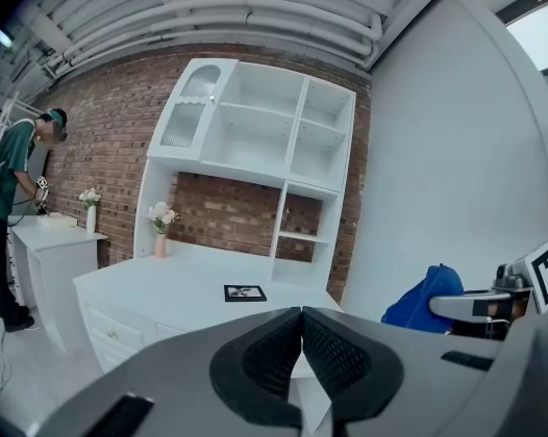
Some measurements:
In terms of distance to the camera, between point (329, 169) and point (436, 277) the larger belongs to point (329, 169).
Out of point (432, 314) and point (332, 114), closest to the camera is point (432, 314).
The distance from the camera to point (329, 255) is 728 mm.
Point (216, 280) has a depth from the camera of 682 mm.
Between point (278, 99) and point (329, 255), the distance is 1049 mm.
